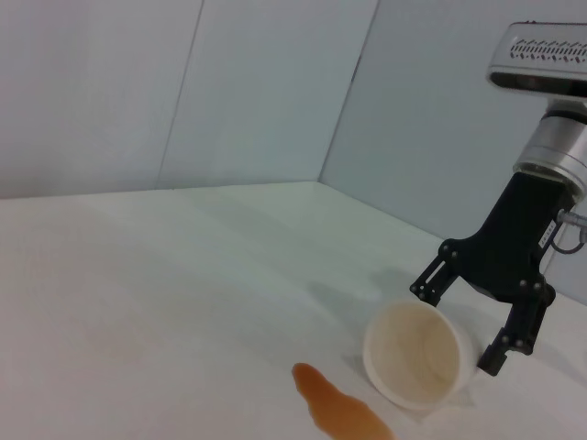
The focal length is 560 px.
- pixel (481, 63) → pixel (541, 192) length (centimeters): 47.6
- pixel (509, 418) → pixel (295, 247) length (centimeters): 27.7
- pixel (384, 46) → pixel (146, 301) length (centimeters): 64.8
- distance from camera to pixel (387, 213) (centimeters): 93.1
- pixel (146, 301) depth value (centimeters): 40.0
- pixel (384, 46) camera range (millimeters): 892
